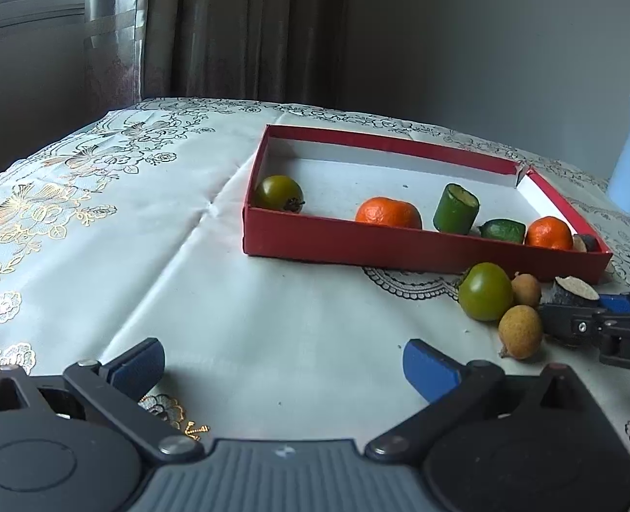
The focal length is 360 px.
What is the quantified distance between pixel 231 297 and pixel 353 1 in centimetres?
131.4

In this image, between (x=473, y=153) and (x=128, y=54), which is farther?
(x=128, y=54)

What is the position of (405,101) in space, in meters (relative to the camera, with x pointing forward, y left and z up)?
(1.178, -0.328, 0.545)

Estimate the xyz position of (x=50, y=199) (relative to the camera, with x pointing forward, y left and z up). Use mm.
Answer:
(255, 231, 50)

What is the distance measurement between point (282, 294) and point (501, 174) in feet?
1.084

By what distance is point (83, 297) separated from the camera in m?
0.172

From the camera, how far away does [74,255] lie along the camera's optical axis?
0.657 feet

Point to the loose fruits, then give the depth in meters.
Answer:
(485, 291), 0.191 meters

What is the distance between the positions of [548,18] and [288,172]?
3.681 feet

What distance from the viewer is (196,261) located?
8.48 inches

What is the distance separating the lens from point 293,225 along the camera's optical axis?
210mm

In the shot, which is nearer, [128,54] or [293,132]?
[293,132]

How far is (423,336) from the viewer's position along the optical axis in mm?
187

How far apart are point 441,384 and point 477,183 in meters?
0.336

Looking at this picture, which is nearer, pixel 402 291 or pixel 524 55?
pixel 402 291

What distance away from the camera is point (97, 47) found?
22.21 inches

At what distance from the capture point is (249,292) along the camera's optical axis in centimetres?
19.9

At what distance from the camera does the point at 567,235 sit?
9.34 inches
